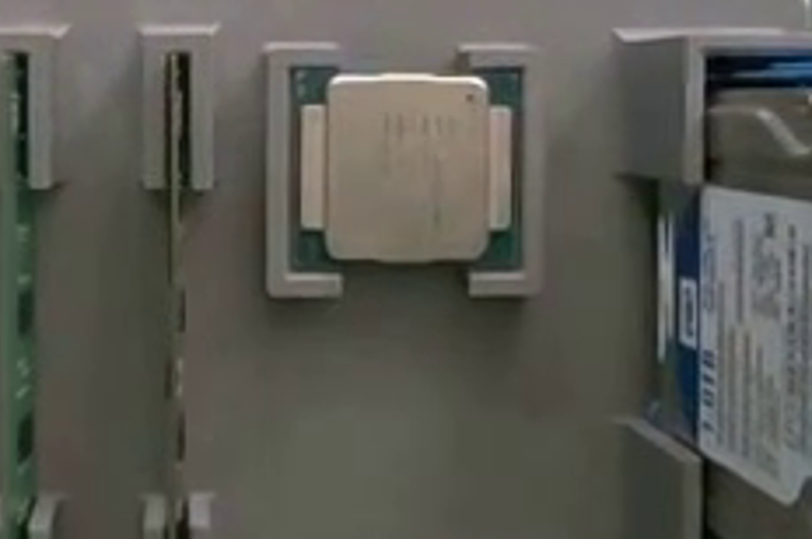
Prompt: How much is the width of the square silver processor at (x=407, y=152)? (Unit: inches) Answer in JSON.
Response: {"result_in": 1.9}

